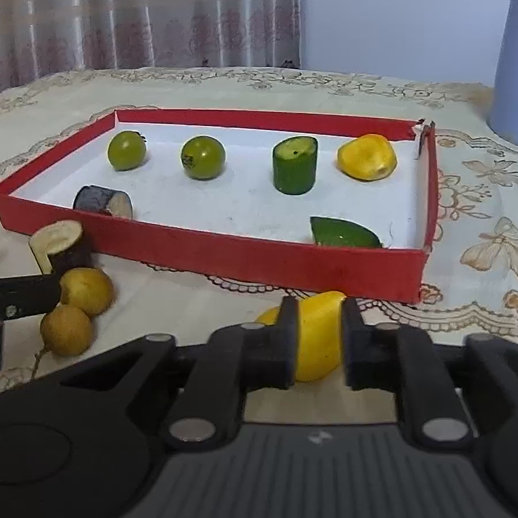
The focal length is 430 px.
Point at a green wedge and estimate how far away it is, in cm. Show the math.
Position in the image: (345, 232)
Edges: (311, 231), (374, 233)
Size in the image = sqrt((374 - 311)**2 + (233 - 231)**2) = 63 px
Physical size ~ 3.5 cm
Depth = focal length * physical size / size in the image = 430 * 3.5 / 63 = 23.9 cm
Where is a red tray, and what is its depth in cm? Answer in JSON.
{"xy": [274, 252], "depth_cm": 21.6}
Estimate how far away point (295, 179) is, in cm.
31.2
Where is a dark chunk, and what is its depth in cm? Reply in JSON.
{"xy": [102, 200], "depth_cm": 24.5}
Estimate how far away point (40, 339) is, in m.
0.184
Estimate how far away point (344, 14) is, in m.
1.286
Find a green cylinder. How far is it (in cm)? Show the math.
Position in the image: (295, 166)
Edges: (295, 136), (295, 195)
Size in the image = 195 - 136 = 59 px
Physical size ~ 4.5 cm
Depth = focal length * physical size / size in the image = 430 * 4.5 / 59 = 32.8 cm
